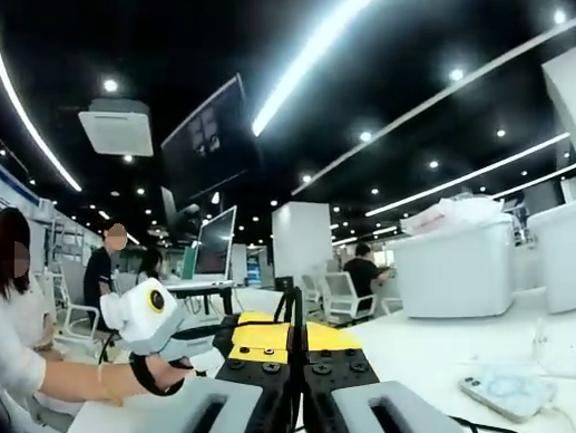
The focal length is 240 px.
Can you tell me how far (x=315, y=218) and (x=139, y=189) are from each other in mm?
4060

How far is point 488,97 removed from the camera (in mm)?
2143

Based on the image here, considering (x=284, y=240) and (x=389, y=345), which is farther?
(x=284, y=240)

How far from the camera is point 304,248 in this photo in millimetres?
5150

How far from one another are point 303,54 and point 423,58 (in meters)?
1.472

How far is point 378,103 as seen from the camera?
272.3 centimetres

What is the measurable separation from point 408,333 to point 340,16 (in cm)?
193.1

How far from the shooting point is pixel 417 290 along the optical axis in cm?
65.5

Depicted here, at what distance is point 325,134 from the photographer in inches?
134.77

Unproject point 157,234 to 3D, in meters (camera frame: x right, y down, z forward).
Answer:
(-3.637, 0.525, 5.837)

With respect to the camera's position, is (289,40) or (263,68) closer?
(289,40)

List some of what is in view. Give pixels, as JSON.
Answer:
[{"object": "phone", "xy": [506, 392]}]

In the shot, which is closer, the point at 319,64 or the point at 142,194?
the point at 319,64

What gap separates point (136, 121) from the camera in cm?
209.8

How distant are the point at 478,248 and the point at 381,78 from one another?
259.8 centimetres

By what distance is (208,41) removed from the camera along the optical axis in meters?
1.717

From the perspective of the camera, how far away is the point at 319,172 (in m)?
4.403

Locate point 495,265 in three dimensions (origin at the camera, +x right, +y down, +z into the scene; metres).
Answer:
(0.530, 0.131, 0.423)
